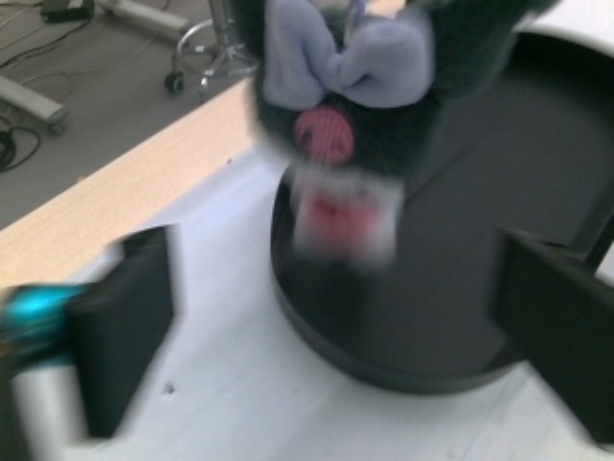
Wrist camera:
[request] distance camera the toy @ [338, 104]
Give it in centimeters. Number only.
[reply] 14.8
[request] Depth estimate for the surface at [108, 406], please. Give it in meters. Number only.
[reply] 0.069
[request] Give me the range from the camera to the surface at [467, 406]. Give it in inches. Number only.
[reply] 7.5
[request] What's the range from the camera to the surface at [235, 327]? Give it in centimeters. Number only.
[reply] 21.2
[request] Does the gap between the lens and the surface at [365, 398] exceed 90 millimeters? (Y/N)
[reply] Y
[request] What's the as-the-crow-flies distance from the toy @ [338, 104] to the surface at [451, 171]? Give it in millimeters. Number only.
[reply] 149
